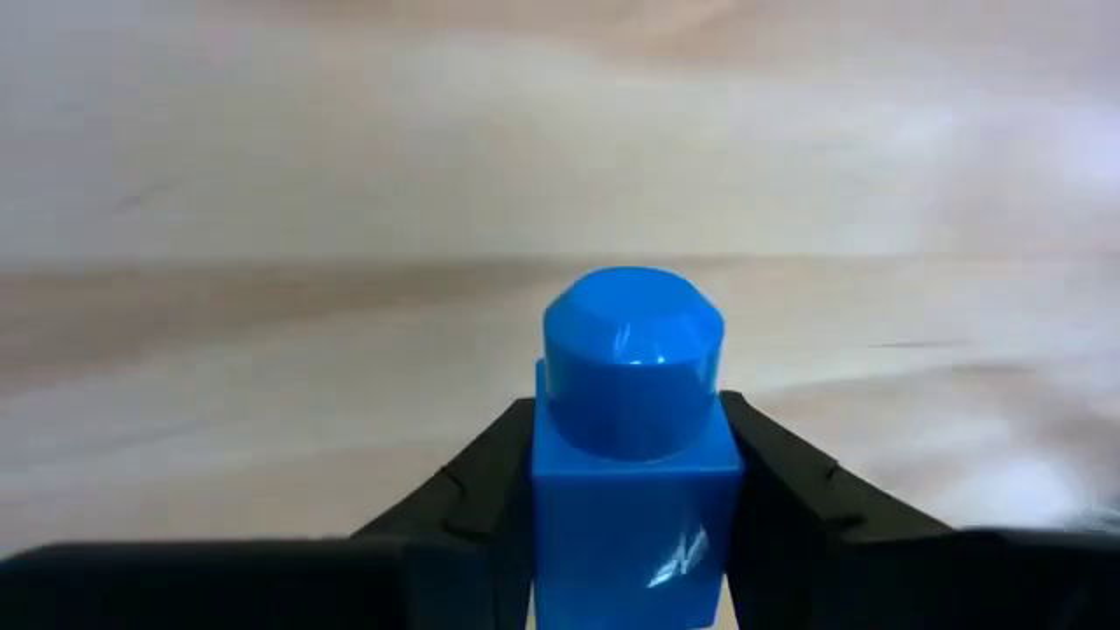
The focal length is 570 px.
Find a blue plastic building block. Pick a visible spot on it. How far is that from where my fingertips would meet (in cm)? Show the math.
Where the fingertips would meet: pixel (617, 419), depth ~ 11.0 cm
Blue plastic building block: pixel (636, 454), depth ~ 7.8 cm
Ahead = object depth - fingertip depth = 7.8 - 11.0 = -3.2 cm
Right of the fingertips ~ 0.0 cm
Down from the fingertips ~ -0.1 cm
Total distance = sqrt(ahead**2 + right**2 + down**2) = sqrt((-3.2)**2 + 0.0**2 + (-0.1)**2) = 3.2 cm
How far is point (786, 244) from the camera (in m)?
0.16
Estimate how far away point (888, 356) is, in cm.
20.2
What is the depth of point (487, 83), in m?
0.11
